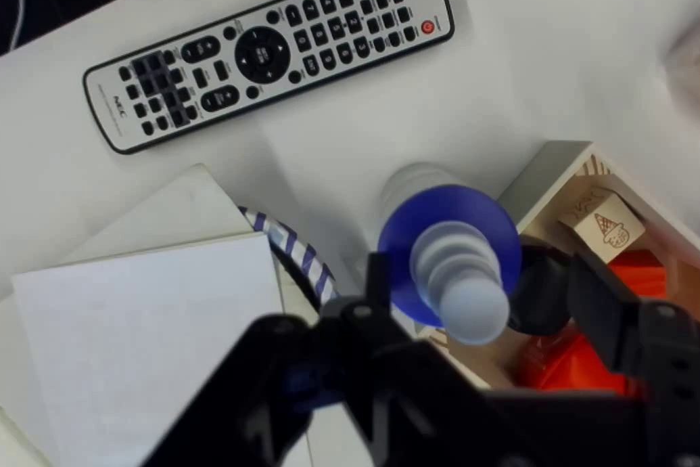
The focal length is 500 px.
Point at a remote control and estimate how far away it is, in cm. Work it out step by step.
Pixel: (347, 24)
Endpoints: (252, 8), (284, 96)
Size in the image = √((284 − 252)² + (96 − 8)²) = 94 px
True size ≈ 4.9 cm
Depth = focal length × true size / size in the image = 500 × 4.9 / 94 = 26.1 cm
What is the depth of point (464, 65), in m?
0.299
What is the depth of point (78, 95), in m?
0.287
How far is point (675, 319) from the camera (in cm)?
11.9
